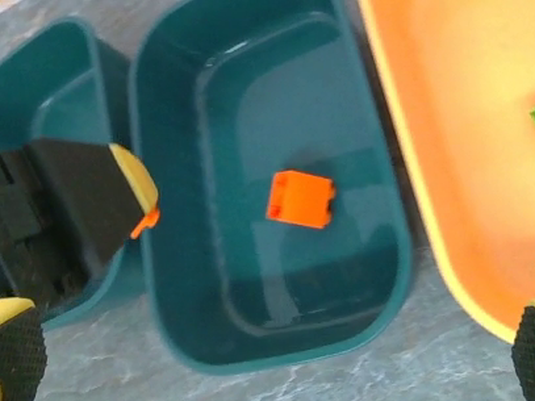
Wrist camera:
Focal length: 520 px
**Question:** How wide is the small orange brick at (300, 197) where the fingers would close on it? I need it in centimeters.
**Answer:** 4.1 centimeters

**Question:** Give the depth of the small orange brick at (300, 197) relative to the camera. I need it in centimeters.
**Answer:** 32.0 centimeters

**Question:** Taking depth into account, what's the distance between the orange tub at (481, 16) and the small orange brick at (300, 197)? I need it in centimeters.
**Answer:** 15.9 centimeters

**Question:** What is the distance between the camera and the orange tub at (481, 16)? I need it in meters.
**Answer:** 0.317 meters

